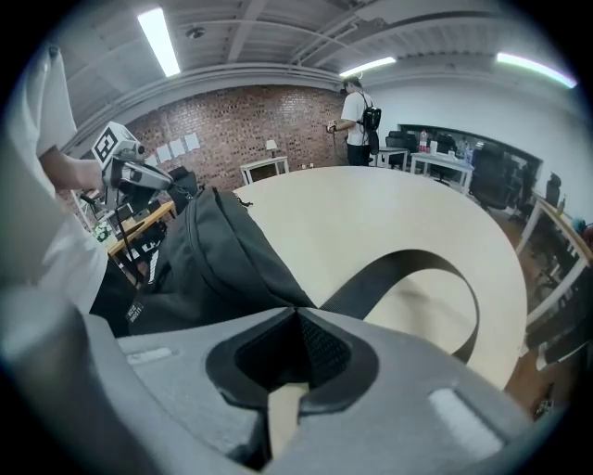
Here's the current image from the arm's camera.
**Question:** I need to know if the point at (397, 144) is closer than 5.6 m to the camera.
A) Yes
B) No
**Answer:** A

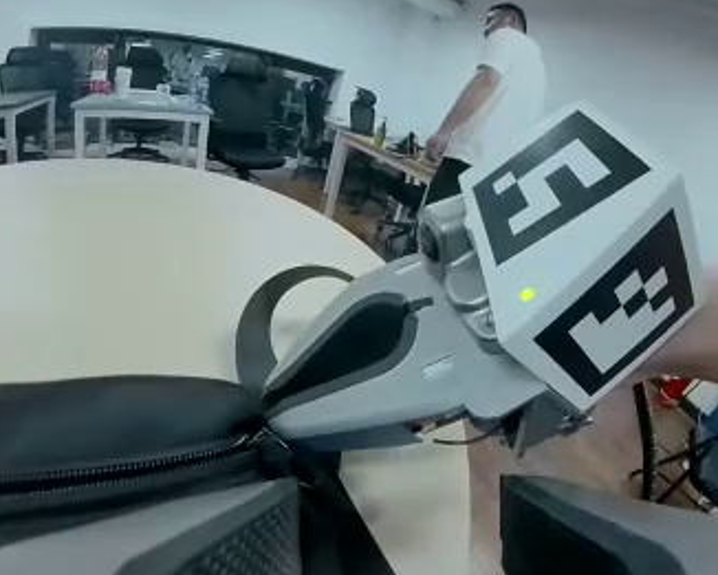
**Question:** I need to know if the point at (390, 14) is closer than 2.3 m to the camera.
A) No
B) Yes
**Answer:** A

